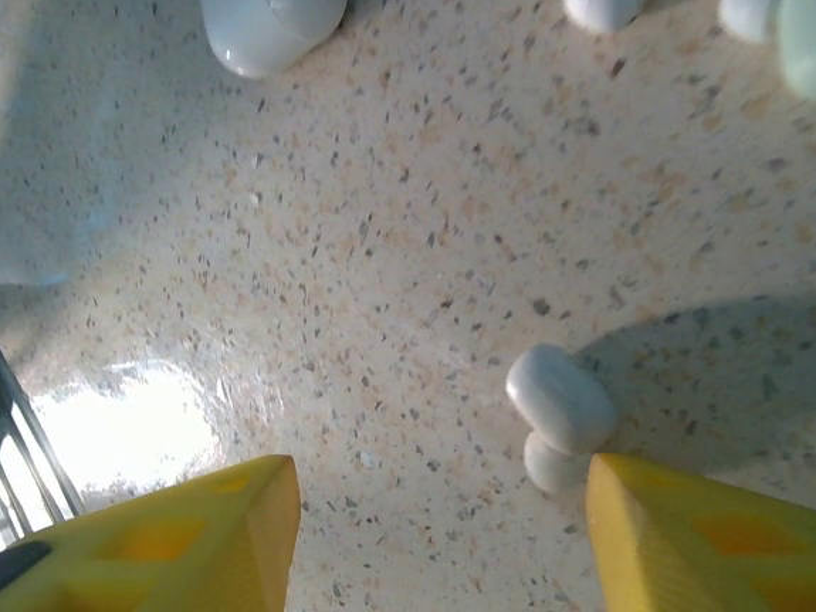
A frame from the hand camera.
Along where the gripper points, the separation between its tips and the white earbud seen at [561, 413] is 1.1cm.
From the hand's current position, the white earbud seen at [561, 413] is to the right.
